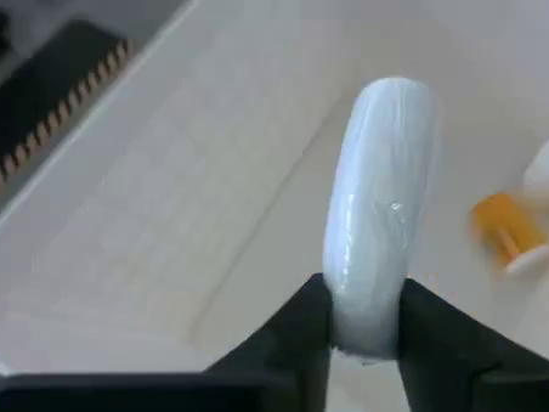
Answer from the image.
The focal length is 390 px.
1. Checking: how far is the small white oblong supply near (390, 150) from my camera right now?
9.7 centimetres
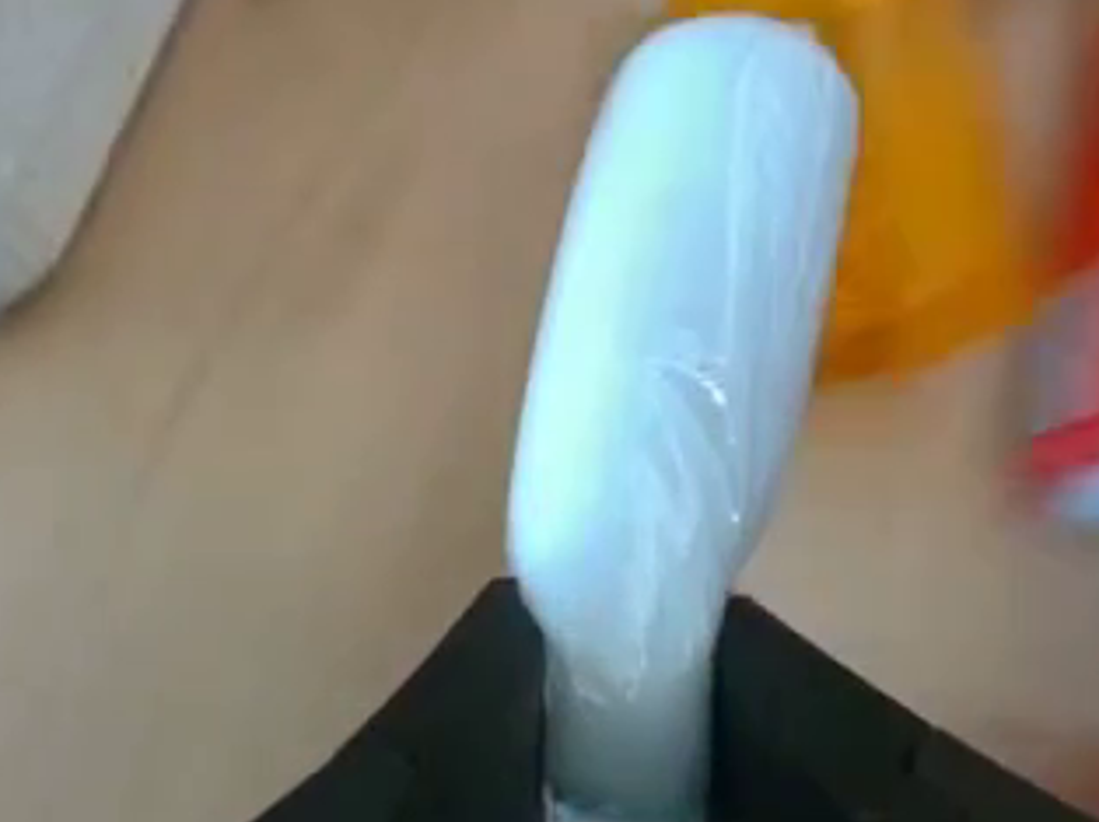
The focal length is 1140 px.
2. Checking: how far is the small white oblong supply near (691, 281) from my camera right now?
9.7 centimetres
